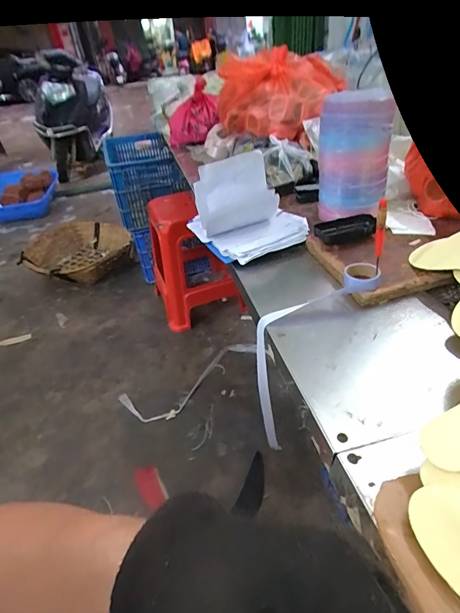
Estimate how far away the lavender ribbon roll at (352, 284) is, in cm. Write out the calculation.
Edge pixels: (377, 268), (269, 446)
Physical span ≈ 33.4 cm
Span in pixels = √((377 − 269)² + (446 − 268)²) = 208 px
Focal length ≈ 360 px
Depth = focal length × physical span ÷ span in pixels = 360 × 33.4 ÷ 208 = 57.8 cm
